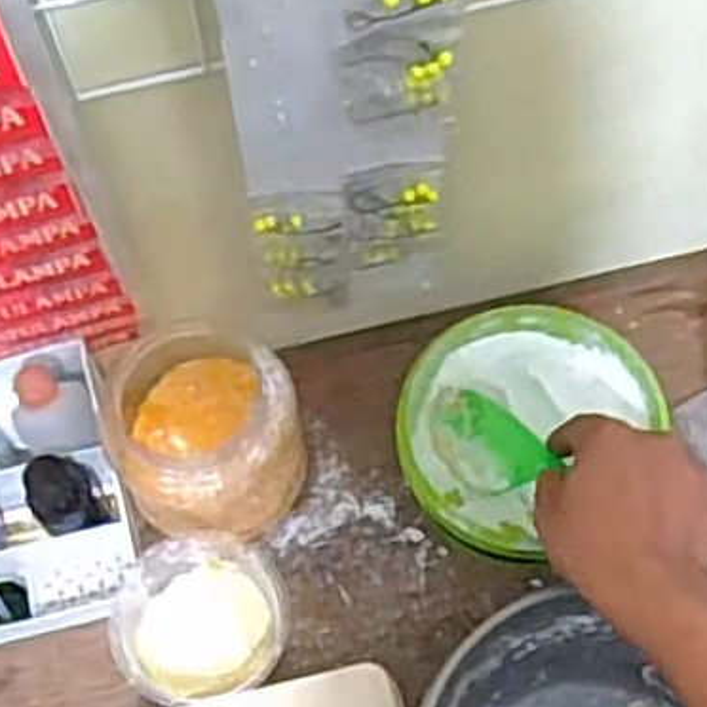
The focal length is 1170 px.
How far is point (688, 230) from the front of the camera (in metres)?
0.772

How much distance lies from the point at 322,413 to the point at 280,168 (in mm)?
225

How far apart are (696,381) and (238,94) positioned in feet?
1.268

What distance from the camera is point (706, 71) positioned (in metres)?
0.660

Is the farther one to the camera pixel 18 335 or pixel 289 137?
pixel 18 335

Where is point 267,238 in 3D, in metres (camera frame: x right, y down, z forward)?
(-0.047, -0.062, 0.637)

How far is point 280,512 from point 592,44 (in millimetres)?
323

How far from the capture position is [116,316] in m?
0.661

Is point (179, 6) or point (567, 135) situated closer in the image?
point (179, 6)

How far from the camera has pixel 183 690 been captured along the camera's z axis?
0.658m

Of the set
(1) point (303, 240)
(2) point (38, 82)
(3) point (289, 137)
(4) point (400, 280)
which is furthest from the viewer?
(4) point (400, 280)

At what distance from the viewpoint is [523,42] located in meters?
0.590

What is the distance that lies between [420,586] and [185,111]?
1.064 ft

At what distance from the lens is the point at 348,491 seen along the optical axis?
745 mm

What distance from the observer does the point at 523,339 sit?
2.451 feet

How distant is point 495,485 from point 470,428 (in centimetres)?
4.2

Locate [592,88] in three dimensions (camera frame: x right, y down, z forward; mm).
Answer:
(127, -141, 643)

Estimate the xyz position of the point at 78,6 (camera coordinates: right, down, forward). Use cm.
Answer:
(-11.5, -14.4, 49.9)

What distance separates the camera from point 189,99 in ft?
1.829

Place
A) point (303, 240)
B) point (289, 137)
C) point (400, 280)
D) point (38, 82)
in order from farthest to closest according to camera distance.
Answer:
point (400, 280) → point (303, 240) → point (289, 137) → point (38, 82)

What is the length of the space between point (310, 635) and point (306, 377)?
0.171 meters

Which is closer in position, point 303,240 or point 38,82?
point 38,82

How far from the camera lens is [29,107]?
0.475 meters
